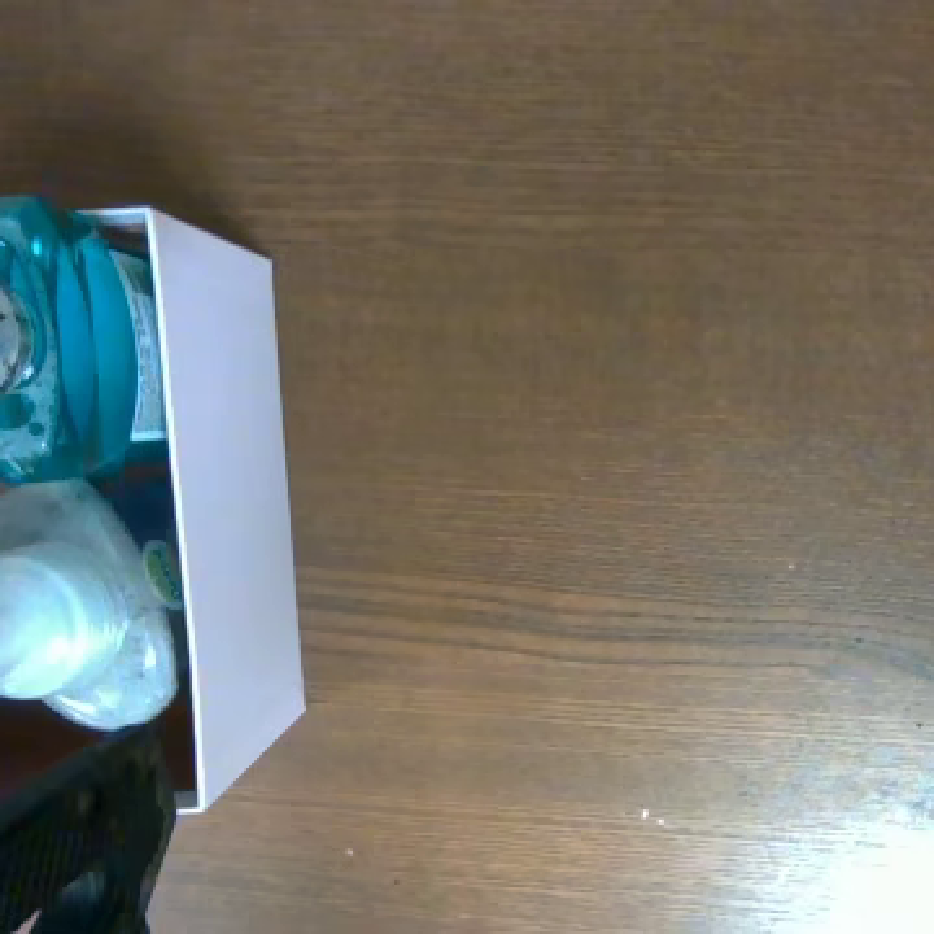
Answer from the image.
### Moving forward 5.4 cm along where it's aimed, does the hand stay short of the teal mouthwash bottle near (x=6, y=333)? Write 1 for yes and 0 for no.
1

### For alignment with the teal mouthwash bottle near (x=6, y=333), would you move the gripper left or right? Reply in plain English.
To grasp the teal mouthwash bottle near (x=6, y=333), the jaws have to slide left.

